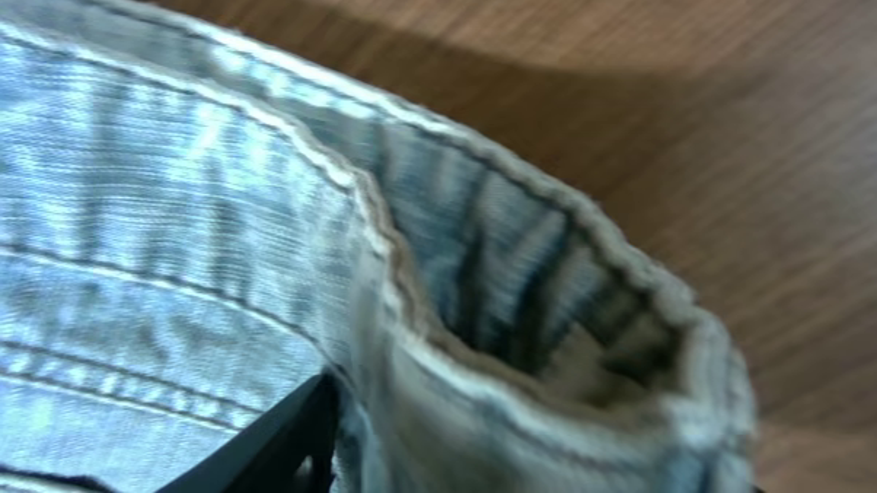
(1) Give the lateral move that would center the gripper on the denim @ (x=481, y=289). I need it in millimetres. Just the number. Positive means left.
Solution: -4
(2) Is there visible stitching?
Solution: Yes, there are stitched seams on the fabric.
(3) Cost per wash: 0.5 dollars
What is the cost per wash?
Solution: The cost per wash is 0.5 dollars.
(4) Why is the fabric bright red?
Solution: It isn't red; it's faded blue.
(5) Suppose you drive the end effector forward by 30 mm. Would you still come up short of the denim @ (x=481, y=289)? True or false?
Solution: false
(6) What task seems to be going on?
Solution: Handling or folding a garment
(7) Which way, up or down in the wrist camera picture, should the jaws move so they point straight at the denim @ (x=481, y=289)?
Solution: up
